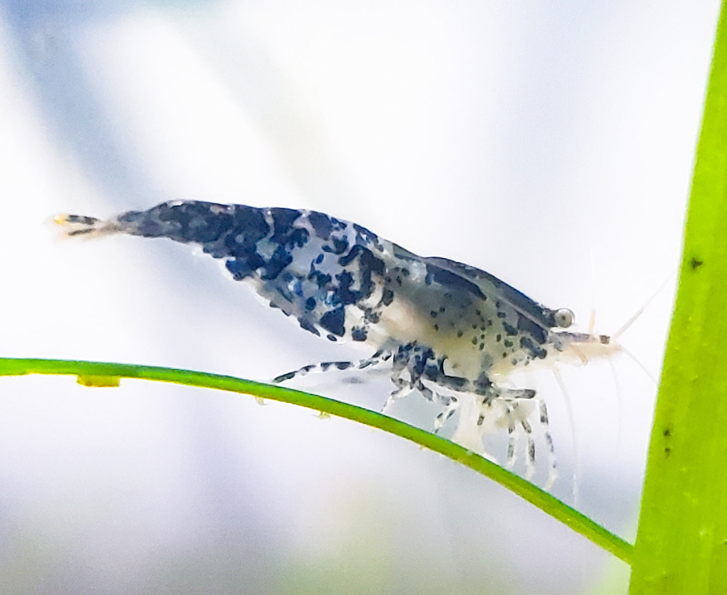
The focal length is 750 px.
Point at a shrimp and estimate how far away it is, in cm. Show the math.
Location: (382, 310)
Edges: (55, 218), (613, 353)
Size in the image = sqrt((613 - 55)^2 + (353 - 218)^2) = 574 px
True size ≈ 2.2 cm
Distance = focal length * true size / size in the image = 750 * 2.2 / 574 = 2.9 cm
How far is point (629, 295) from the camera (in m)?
0.028
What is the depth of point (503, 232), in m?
0.028
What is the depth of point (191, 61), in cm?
2.7
